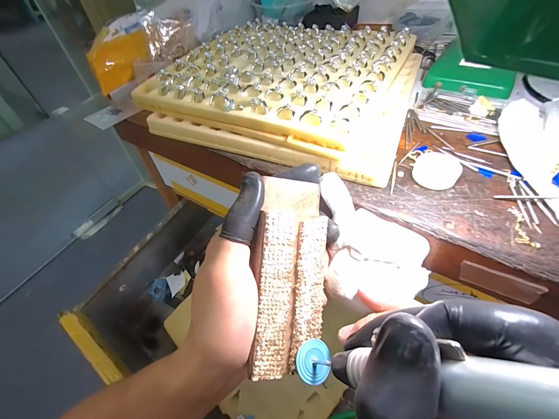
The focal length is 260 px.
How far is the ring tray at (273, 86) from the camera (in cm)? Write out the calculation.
Opposite edges: (132, 96), (415, 38)
Actual span ≈ 35.0 cm
Span in the image = √((415 − 132)² + (96 − 38)²) = 289 px
Depth = focal length × actual span ÷ span in the image = 260 × 35.0 ÷ 289 = 31.5 cm
